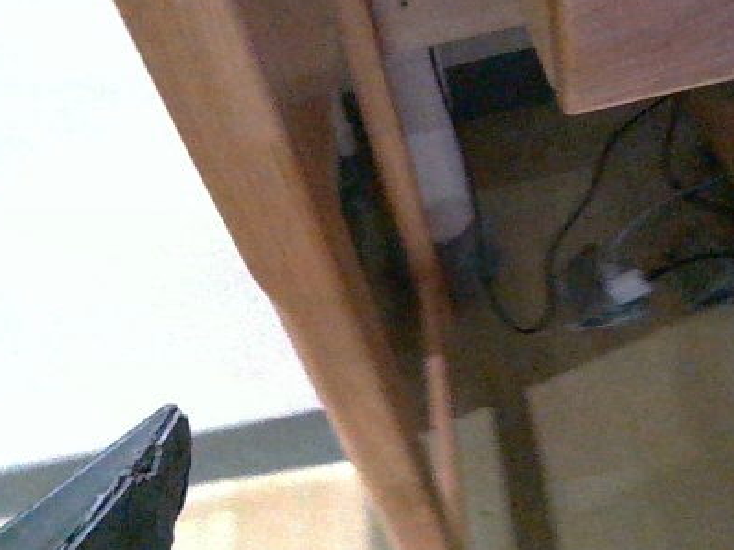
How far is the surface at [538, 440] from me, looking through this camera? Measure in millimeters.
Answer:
About 860 mm.
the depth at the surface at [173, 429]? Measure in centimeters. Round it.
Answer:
About 9 cm.
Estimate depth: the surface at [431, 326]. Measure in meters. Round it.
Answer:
About 0.90 m.
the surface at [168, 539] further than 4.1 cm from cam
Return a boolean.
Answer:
True
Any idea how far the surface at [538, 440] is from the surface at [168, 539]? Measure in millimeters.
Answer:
About 816 mm.
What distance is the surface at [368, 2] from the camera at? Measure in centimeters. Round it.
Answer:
About 73 cm.
